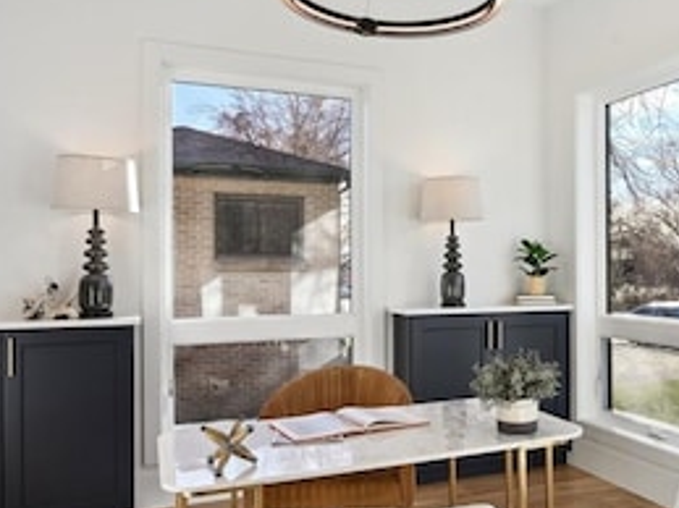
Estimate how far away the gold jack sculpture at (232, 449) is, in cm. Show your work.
Endpoints: (211, 423), (221, 475)
Actual span ≈ 14.6 cm
Span in the image = √((221 − 211)² + (475 − 423)²) = 53 px
Focal length ≈ 720 px
Depth = focal length × actual span / span in the image = 720 × 14.6 / 53 = 198.3 cm
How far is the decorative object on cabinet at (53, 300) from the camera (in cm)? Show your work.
Endpoints: (22, 301), (76, 301)
Actual span ≈ 26.2 cm
Span in the image = 76 − 22 = 54 px
Depth = focal length × actual span / span in the image = 720 × 26.2 / 54 = 349.3 cm
